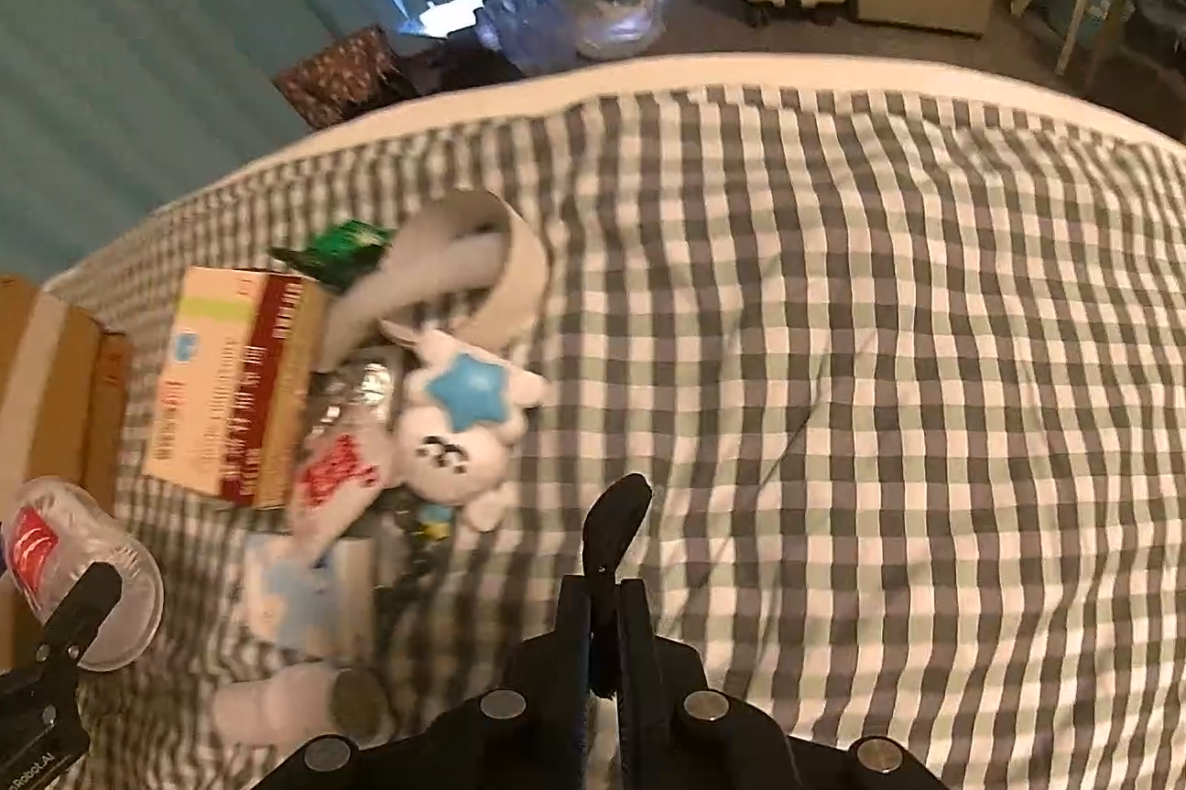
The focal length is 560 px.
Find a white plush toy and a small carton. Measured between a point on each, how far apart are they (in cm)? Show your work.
White plush toy: pixel (461, 422), depth ~ 19.5 cm
Small carton: pixel (246, 330), depth ~ 20.5 cm
Offset in the image plane ~ 11.2 cm
Depth offset = 20.5 - 19.5 = 1.0 cm
Total distance = sqrt(offset in the image plane**2 + depth offset**2) = sqrt(11.2**2 + 1.0**2) = 11.2 cm
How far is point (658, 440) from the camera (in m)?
0.21
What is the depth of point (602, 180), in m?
0.23
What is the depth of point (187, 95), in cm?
78.3
